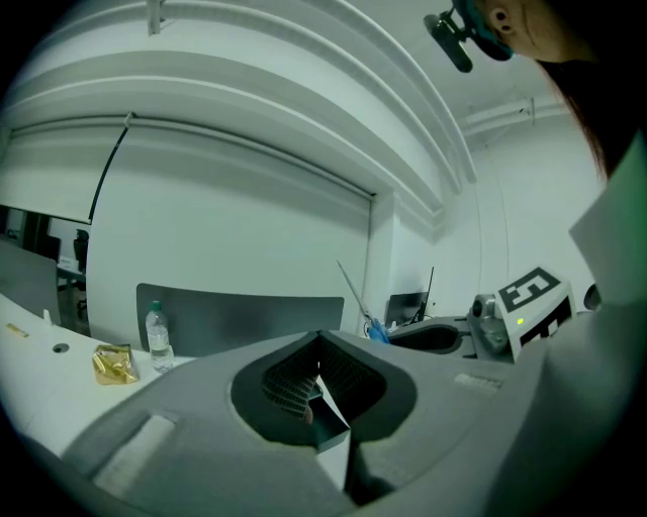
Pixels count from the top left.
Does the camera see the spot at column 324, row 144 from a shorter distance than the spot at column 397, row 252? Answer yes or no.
yes
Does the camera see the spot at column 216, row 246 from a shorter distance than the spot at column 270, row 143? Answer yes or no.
yes
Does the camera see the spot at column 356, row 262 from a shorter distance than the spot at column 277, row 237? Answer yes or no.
no
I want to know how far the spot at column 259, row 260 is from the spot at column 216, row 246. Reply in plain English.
In the real scene, the spot at column 259, row 260 and the spot at column 216, row 246 are separated by 0.222 meters, point to point.
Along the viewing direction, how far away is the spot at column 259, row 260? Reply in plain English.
The range from the camera to the spot at column 259, row 260 is 0.768 meters.
